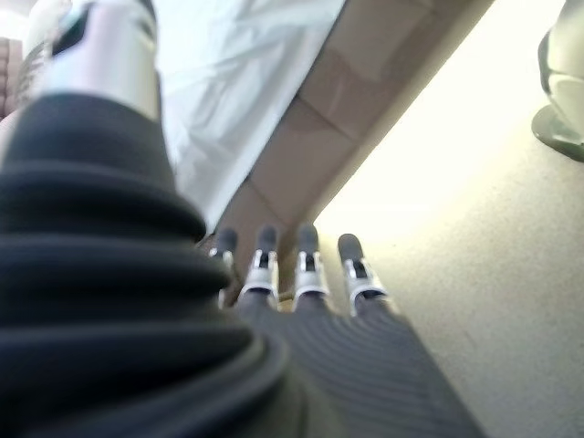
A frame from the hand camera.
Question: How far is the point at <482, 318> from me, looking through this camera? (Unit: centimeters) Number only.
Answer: 48.9

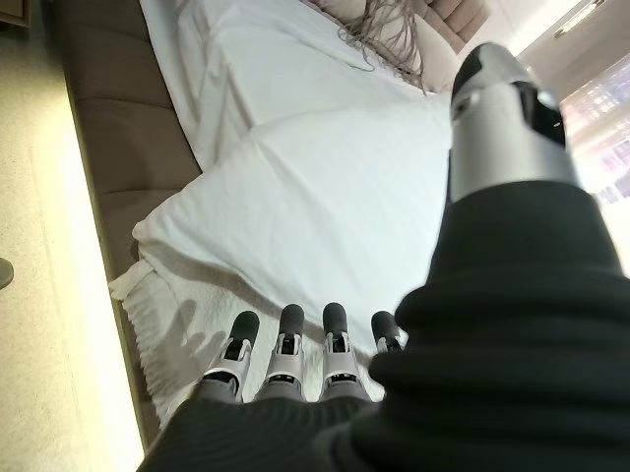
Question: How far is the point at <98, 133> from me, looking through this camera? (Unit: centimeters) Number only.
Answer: 51.3

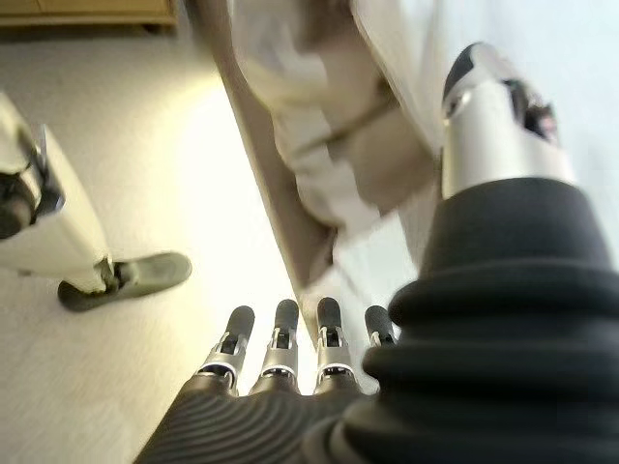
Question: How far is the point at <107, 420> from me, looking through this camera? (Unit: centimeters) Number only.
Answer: 37.8

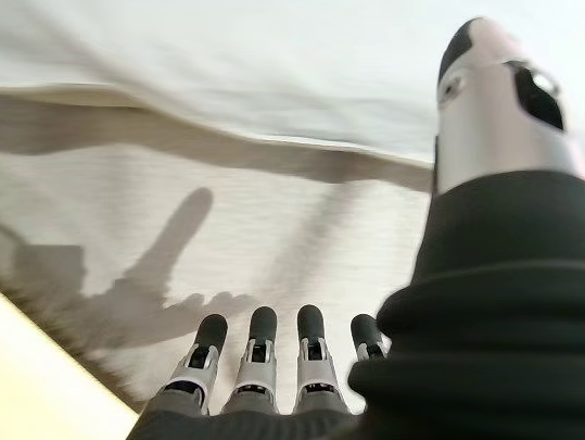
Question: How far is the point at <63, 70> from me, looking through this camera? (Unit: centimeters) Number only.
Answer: 15.5

